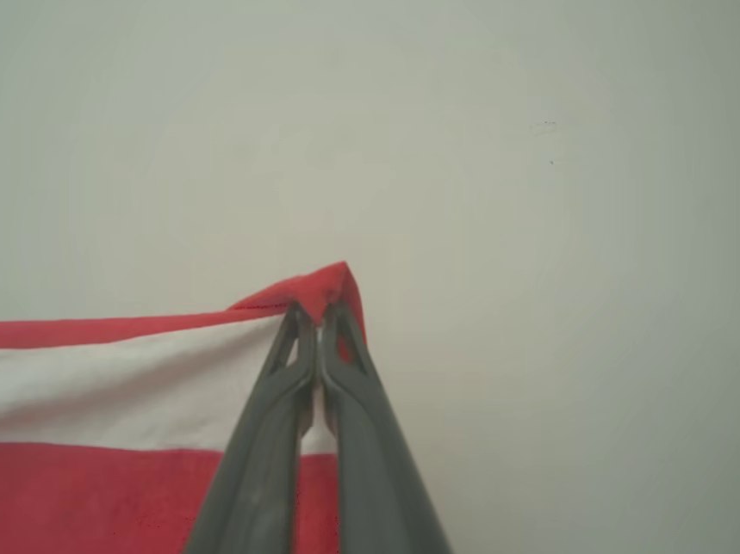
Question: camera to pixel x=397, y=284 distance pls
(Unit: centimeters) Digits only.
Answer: 40.5

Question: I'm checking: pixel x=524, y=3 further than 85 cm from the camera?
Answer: No.

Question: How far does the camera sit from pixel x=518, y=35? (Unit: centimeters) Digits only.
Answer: 35.6

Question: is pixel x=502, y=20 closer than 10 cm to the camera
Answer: No.

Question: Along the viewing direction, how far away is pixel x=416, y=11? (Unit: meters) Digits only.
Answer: 0.368

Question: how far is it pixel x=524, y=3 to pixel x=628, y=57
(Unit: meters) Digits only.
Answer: 0.091

